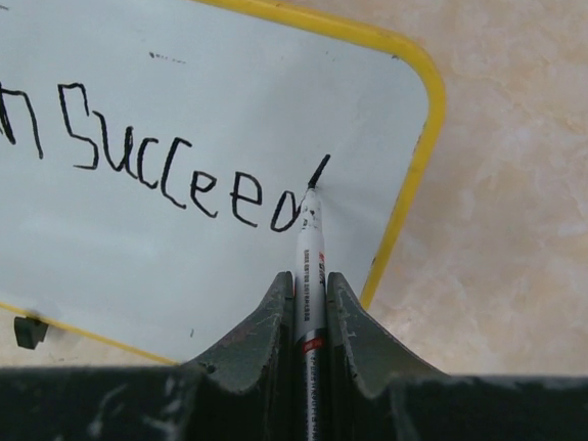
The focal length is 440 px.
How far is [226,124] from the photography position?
18.5cm

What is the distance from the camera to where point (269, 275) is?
0.785ft

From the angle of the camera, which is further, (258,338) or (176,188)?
(176,188)

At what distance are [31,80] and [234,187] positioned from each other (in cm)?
10.0

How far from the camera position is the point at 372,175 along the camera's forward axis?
0.588 ft

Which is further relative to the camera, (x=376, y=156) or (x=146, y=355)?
(x=146, y=355)

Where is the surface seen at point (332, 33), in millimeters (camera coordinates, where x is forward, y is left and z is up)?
(150, -13, 64)

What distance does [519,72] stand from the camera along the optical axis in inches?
14.25

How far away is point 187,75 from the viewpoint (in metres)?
0.176

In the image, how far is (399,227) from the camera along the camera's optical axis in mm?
193

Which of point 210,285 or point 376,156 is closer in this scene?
point 376,156

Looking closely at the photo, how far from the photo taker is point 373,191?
0.606ft

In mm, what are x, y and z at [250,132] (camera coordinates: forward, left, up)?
(184, 18, 36)

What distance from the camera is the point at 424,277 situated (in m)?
0.360

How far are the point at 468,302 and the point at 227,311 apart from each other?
0.202 m

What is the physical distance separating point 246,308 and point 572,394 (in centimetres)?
24.5

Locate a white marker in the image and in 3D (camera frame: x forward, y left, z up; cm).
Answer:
(308,270), at (13.3, -0.5, -1.5)

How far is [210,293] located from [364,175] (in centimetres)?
13.2
